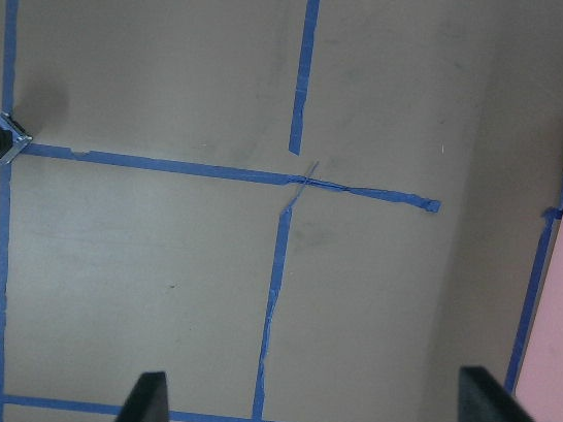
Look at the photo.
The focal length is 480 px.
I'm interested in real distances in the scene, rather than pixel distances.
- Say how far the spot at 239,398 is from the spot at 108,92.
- 30.1 centimetres
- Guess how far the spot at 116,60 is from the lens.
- 39.2 centimetres
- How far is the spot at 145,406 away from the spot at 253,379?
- 34.4 centimetres
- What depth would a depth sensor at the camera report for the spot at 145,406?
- 12.4 centimetres
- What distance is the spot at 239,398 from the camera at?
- 45.3 centimetres
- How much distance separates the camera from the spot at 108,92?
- 39.7 centimetres
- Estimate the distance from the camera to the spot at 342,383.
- 45.4 centimetres
